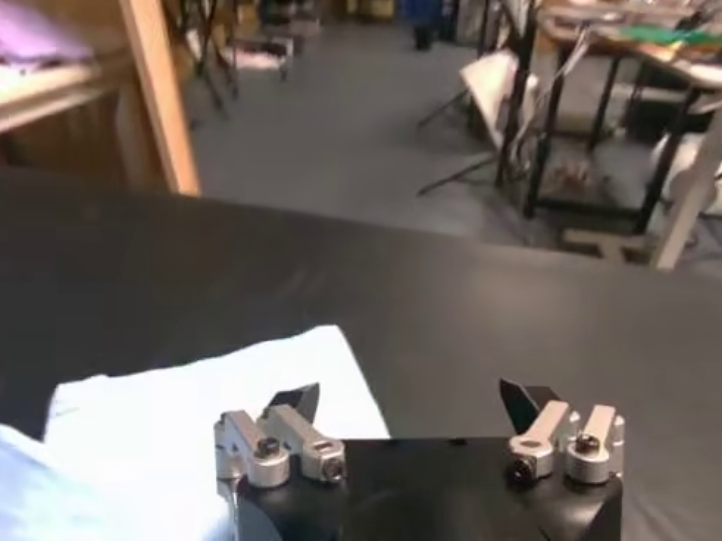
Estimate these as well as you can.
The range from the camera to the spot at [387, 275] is 37.8 cm.
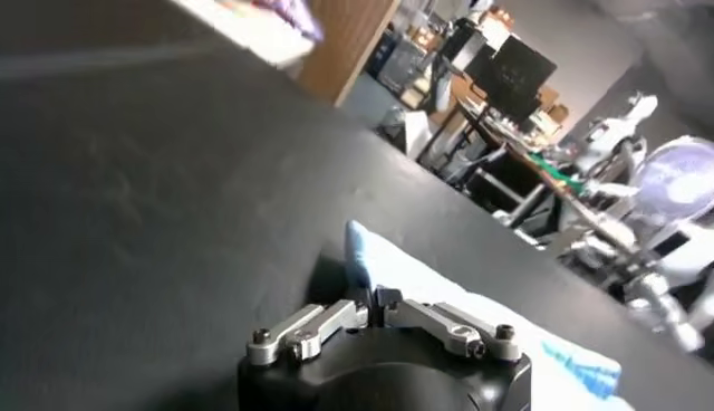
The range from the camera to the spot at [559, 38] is 648.3 cm.
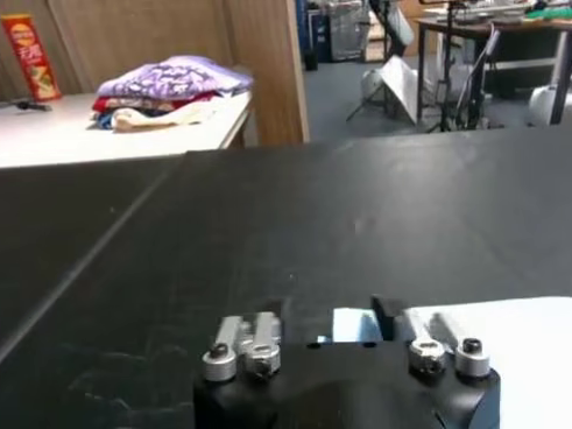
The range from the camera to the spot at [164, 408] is 21.0 cm.
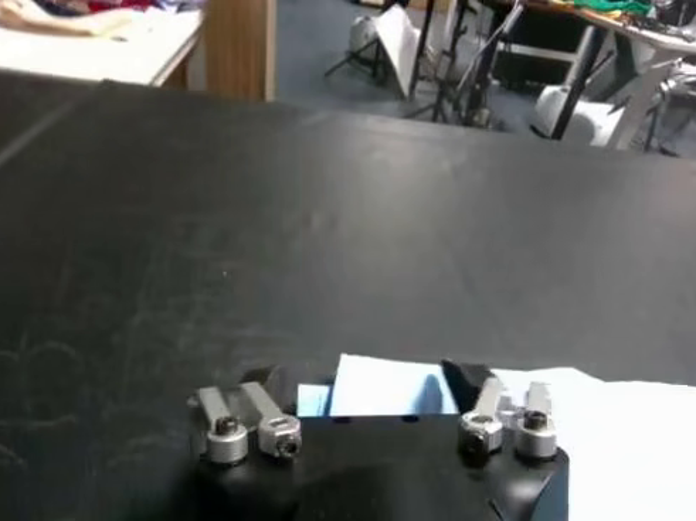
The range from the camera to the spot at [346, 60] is 330.6 cm.
